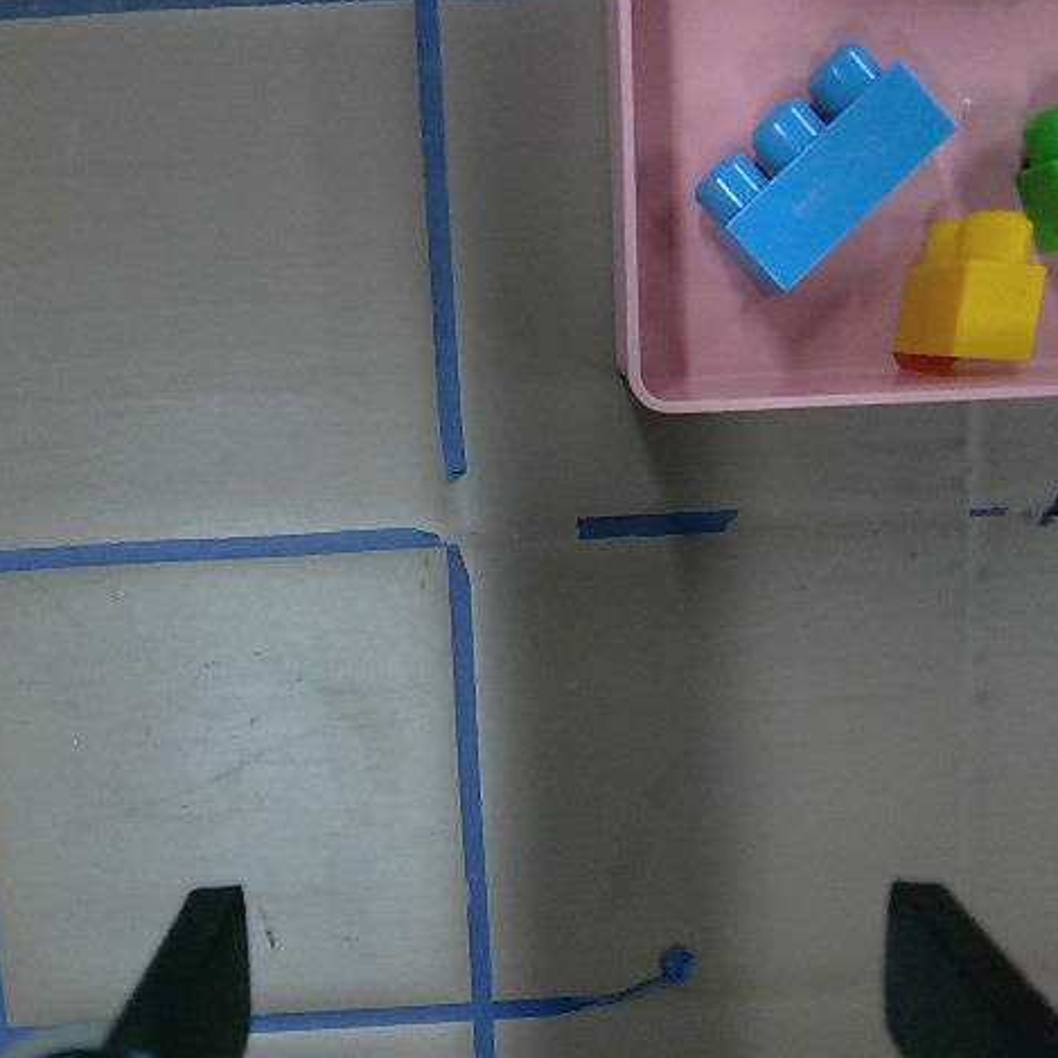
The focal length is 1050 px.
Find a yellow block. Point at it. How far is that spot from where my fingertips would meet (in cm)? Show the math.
Where the fingertips would meet: pixel (572, 896), depth ≈ 16.0 cm
Yellow block: pixel (973, 289), depth ≈ 40.8 cm
Ahead = object depth − fingertip depth = 40.8 − 16.0 = 24.8 cm
Right of the fingertips ≈ 17.6 cm
Down from the fingertips ≈ -14.8 cm
Distance = √(ahead² + right² + down²) = √(24.8² + 17.6² + (-14.8)²) = 33.8 cm
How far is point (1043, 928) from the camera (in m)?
0.52
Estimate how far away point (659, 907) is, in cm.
51.2
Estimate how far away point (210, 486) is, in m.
0.48
